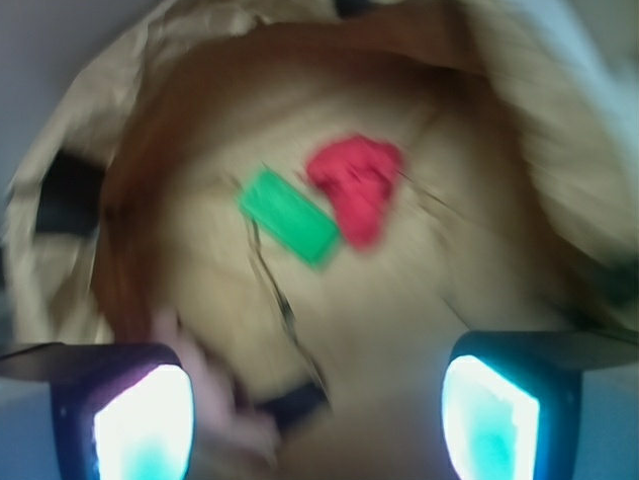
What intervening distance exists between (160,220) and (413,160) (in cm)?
17.0

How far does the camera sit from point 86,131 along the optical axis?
13.1cm

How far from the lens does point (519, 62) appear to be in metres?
0.108

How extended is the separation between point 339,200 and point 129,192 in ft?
0.462

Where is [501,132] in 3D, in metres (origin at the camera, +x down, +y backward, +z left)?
(-0.064, -0.198, -0.108)

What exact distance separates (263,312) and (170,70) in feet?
0.476

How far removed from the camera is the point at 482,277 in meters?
0.202

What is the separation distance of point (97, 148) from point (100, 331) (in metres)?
0.081

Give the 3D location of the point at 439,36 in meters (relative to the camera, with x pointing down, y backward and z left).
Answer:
(-0.089, -0.145, -0.053)

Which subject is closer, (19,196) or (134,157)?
(19,196)

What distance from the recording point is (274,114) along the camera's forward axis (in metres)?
0.211

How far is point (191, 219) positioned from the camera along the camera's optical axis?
21.9cm

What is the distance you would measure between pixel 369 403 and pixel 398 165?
146mm

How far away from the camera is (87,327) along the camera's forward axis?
0.134 meters

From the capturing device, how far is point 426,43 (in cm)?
15.1

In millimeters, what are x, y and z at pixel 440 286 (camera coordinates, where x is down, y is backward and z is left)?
(28, -206, -74)

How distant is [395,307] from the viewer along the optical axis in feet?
0.685

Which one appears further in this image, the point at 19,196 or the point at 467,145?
the point at 467,145

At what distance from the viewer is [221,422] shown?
0.172 m

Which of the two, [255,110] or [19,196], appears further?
[255,110]

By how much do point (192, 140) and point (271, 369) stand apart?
0.157 meters
